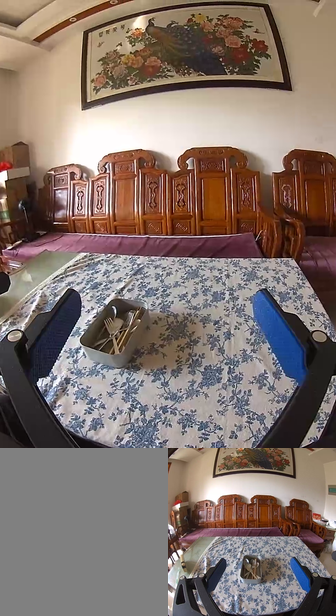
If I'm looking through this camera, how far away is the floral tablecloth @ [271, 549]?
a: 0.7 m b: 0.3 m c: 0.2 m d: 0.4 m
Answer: a
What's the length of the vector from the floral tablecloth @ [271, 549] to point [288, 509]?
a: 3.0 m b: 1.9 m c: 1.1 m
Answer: c
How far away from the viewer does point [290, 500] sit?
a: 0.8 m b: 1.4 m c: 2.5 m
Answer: b
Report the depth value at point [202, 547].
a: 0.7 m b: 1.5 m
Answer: a
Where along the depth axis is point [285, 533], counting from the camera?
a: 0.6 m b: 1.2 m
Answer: b
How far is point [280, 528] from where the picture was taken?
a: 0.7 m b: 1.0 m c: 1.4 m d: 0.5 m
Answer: c
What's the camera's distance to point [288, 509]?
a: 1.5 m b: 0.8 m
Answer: a
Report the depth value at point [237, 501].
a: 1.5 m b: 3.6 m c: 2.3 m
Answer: a
